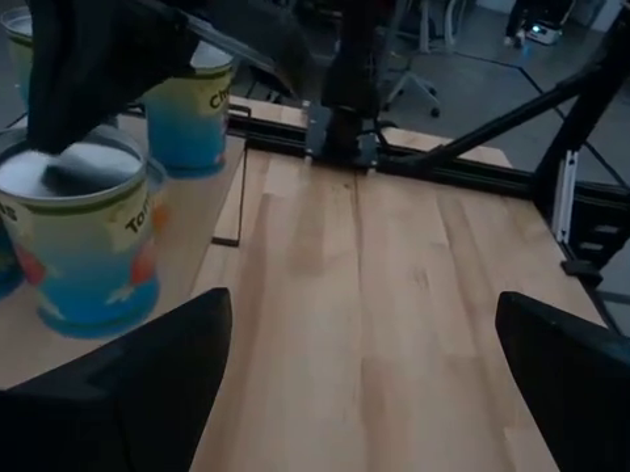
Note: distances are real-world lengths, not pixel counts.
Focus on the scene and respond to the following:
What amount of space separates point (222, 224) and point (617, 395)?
52.9 cm

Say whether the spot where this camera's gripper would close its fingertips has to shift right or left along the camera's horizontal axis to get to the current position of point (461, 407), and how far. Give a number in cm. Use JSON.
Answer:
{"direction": "right", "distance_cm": 13.1}

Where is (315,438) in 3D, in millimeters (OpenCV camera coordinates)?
(1, 177, 368)

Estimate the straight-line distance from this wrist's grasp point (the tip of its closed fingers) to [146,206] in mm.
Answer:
151

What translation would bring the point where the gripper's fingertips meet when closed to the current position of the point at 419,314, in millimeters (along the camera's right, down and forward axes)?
(110, 74, 396)

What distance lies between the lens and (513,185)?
0.756 metres

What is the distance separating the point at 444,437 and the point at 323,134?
1.709 ft

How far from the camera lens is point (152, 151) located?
36.9cm

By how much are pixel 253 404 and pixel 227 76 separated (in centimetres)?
28.2

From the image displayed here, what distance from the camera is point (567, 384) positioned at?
78mm

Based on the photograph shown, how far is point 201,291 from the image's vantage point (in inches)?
18.55

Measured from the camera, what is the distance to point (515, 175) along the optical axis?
77.8cm

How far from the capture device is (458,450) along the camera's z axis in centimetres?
38.1

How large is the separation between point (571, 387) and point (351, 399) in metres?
0.349

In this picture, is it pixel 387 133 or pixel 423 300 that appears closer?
pixel 423 300

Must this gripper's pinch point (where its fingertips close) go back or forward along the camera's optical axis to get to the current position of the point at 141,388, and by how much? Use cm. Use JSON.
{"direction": "back", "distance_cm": 4.4}

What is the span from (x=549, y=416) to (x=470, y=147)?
0.682 meters

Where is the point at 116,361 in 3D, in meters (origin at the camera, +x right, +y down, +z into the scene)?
(-0.031, 0.019, 0.067)

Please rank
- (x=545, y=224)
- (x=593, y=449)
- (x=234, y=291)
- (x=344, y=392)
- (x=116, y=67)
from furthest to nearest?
(x=545, y=224), (x=234, y=291), (x=344, y=392), (x=116, y=67), (x=593, y=449)

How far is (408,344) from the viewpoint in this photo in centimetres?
46.5

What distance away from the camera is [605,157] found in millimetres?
2940

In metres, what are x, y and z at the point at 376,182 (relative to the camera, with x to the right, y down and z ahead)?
(0.103, -0.089, 0.713)

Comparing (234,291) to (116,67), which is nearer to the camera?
(116,67)

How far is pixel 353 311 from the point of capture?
19.31 inches

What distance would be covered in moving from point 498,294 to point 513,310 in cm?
50.2

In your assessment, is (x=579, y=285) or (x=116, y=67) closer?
(x=116, y=67)

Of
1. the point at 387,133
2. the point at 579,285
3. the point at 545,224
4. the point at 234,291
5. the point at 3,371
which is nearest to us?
the point at 3,371
